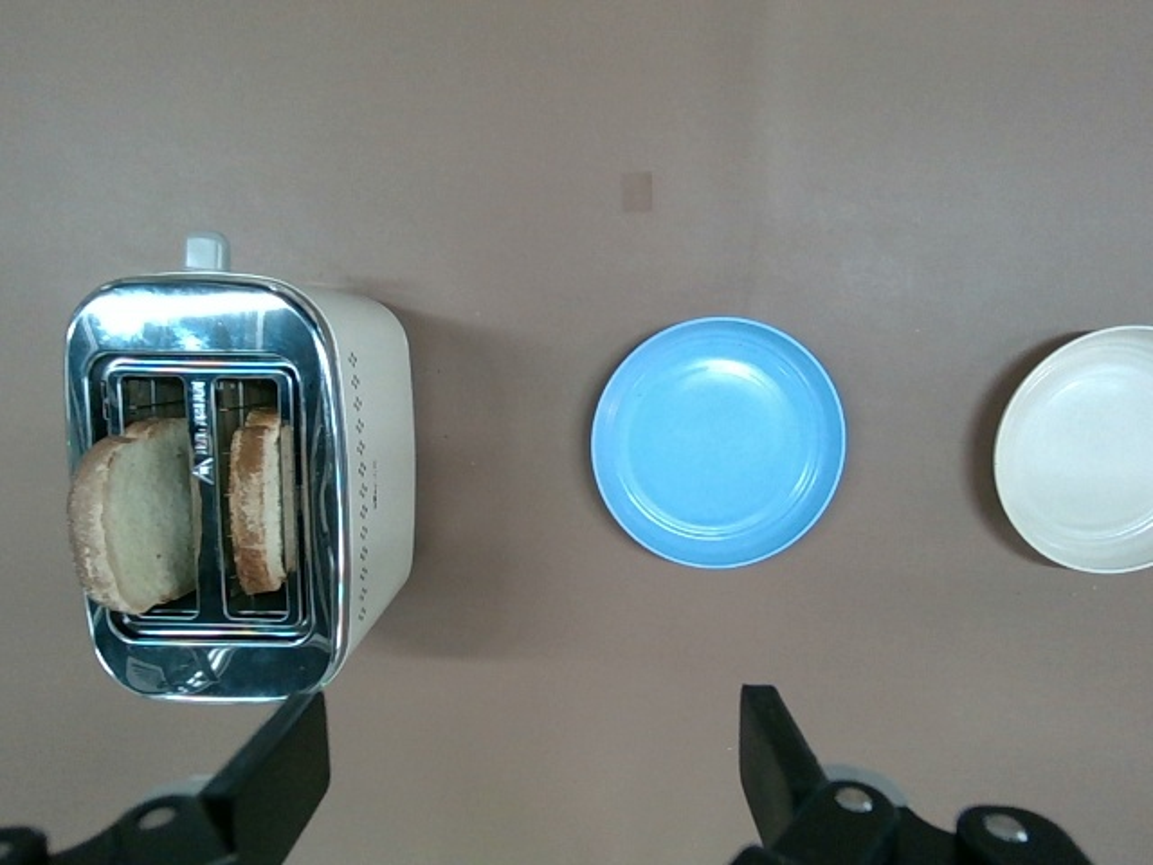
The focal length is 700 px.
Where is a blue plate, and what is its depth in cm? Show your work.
Location: (717, 424)
Edges: (591, 442), (845, 442)
Size in the image = 845 - 591 = 254 px
Actual size: about 19.9 cm
Depth = focal length * actual size / size in the image = 700 * 19.9 / 254 = 54.8 cm
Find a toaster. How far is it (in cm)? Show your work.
Location: (202, 343)
Edges: (239, 274), (239, 700)
Size in the image = 700 - 274 = 426 px
Actual size: about 24.6 cm
Depth = focal length * actual size / size in the image = 700 * 24.6 / 426 = 40.4 cm
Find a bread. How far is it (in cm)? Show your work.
Location: (134, 500)
Edges: (134, 424), (134, 611)
Size in the image = 611 - 424 = 187 px
Actual size: about 10.2 cm
Depth = focal length * actual size / size in the image = 700 * 10.2 / 187 = 38.2 cm
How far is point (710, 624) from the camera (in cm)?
58.9
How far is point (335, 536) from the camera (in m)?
0.40
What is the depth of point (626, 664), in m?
0.59
